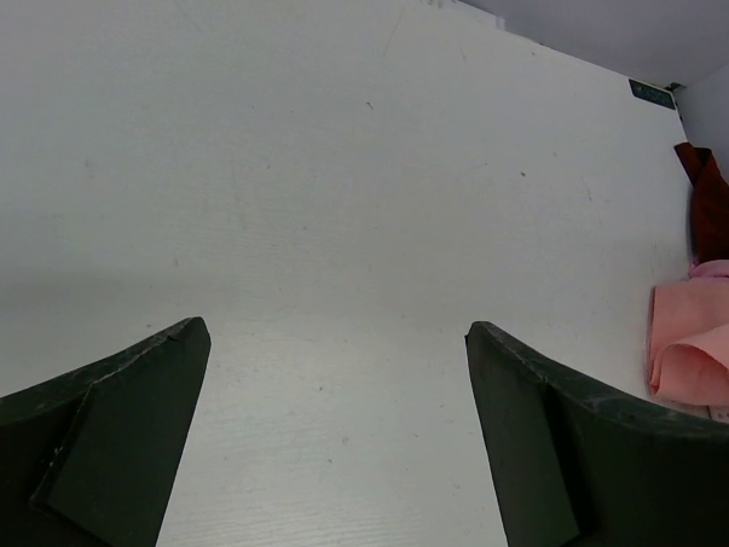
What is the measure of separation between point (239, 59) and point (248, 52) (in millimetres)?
13

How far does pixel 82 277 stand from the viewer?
325 mm

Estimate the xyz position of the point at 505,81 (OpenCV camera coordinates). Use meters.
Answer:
(0.179, -0.244, 0.606)

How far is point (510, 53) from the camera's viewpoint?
2.062ft

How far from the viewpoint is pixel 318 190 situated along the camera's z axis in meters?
0.433

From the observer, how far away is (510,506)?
0.110 m

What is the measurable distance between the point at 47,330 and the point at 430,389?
0.301 meters

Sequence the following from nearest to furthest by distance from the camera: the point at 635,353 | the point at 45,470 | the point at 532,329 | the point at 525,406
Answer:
the point at 45,470 < the point at 525,406 < the point at 532,329 < the point at 635,353

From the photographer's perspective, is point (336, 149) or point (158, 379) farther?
point (336, 149)

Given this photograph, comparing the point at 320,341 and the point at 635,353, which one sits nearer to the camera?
the point at 320,341

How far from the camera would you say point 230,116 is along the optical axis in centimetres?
41.5

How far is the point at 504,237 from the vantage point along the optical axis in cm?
52.1

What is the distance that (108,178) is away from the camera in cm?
35.3

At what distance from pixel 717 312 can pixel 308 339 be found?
49.5 cm

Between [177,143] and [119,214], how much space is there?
7.9 cm

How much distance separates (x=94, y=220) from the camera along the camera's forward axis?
34.0 centimetres

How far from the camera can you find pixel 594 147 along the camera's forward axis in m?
0.649

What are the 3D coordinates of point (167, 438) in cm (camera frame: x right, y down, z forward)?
(-5.0, 4.2, 11.8)

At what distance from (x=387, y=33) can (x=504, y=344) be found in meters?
0.507

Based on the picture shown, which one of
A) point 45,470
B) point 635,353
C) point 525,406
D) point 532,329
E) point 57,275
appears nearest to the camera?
point 45,470

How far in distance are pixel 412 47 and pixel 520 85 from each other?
0.163 meters

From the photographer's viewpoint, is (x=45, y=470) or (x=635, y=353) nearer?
(x=45, y=470)

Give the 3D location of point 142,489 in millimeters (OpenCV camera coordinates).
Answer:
(-50, 49, 104)
